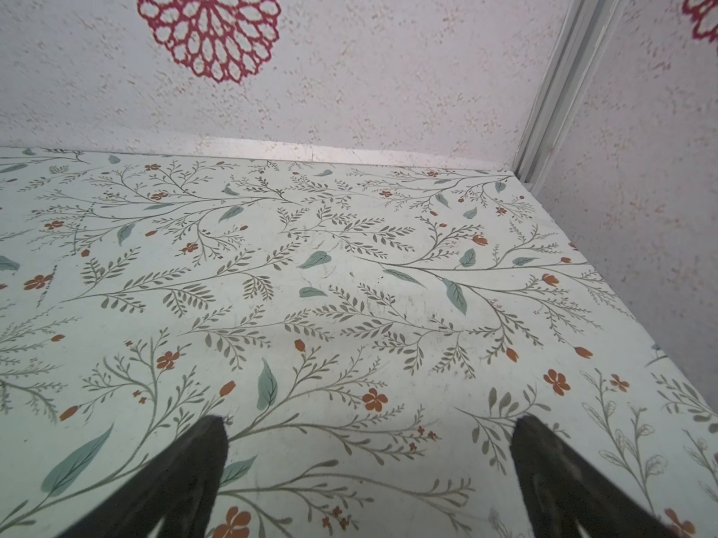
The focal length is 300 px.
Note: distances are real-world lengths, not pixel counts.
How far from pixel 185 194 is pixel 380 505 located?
345 millimetres

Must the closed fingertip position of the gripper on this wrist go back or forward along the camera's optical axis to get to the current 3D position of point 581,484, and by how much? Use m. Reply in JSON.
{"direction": "back", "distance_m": 0.030}

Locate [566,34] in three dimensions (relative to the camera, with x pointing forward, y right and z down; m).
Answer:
(0.360, 0.261, -0.277)

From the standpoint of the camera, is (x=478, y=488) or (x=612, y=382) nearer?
(x=478, y=488)

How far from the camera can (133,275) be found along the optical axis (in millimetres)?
259

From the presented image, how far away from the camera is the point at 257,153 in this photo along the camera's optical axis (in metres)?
0.45

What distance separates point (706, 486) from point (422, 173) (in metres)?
0.37

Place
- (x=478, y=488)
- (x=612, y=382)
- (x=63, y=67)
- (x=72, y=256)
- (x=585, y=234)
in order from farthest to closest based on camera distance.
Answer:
(x=63, y=67), (x=585, y=234), (x=72, y=256), (x=612, y=382), (x=478, y=488)

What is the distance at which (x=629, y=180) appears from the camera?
312mm

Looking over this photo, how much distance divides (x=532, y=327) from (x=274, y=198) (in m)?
0.29

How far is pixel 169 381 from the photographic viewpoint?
196 millimetres

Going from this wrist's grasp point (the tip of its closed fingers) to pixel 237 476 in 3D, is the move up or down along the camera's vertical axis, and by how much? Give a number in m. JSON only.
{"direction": "down", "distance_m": 0.052}

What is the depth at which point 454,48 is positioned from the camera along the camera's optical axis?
15.13 inches

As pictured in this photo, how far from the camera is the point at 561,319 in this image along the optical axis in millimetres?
242

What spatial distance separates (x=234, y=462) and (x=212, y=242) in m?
0.19

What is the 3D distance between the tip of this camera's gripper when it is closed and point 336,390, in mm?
104

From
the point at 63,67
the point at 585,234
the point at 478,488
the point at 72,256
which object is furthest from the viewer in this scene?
the point at 63,67

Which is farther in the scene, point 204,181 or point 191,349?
point 204,181

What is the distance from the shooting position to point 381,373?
204 mm

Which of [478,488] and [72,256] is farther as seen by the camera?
[72,256]

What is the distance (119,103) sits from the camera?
1.393ft

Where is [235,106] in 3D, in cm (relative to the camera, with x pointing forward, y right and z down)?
(42.9, -17.4, -21.7)

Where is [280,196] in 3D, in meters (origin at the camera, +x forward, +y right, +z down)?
(0.357, -0.092, -0.080)

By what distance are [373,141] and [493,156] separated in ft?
0.64

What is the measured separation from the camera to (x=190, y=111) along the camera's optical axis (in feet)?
1.42

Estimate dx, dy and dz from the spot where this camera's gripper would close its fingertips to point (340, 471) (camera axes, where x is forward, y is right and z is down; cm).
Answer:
(6.8, -1.3, 5.3)

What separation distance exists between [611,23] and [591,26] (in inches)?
0.75
